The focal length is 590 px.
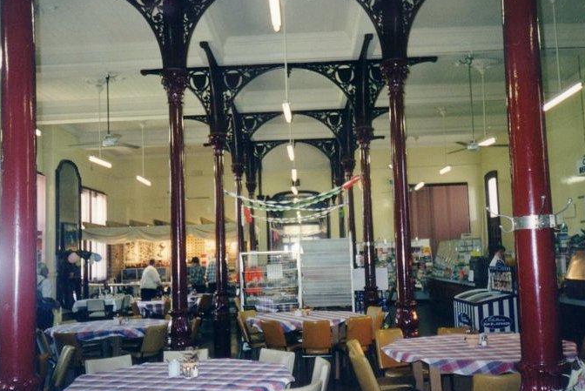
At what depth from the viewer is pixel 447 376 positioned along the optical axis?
699cm

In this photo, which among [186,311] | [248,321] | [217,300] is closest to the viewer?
[186,311]

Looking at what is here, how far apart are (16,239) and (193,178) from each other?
19901 mm

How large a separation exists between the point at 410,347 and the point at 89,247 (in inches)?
644

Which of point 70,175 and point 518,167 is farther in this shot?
point 70,175

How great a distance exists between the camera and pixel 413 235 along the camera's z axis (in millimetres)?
22037

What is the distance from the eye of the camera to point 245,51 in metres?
10.9

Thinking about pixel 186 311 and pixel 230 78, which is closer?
pixel 186 311

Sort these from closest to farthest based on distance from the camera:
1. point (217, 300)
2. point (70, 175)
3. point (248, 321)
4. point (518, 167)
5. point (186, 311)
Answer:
point (518, 167), point (186, 311), point (248, 321), point (217, 300), point (70, 175)

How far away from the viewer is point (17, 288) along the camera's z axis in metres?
3.26

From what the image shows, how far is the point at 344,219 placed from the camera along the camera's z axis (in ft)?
66.0

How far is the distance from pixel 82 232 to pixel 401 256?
13.7m

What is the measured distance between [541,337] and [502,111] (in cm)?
1519

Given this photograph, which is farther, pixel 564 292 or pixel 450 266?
pixel 450 266

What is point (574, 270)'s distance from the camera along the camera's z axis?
1007 centimetres

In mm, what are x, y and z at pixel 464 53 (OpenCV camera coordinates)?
(3198, -2639, 11067)

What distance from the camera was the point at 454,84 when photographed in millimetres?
14337

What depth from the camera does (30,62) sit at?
3.41 m

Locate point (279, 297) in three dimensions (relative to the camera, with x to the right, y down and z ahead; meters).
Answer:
(-0.25, 1.87, 10.90)

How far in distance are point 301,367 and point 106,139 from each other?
6.57 metres

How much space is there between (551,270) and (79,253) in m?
16.1

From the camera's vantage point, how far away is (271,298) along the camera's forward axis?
1085 cm

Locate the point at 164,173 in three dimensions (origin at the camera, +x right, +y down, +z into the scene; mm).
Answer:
(-4970, -848, 23117)
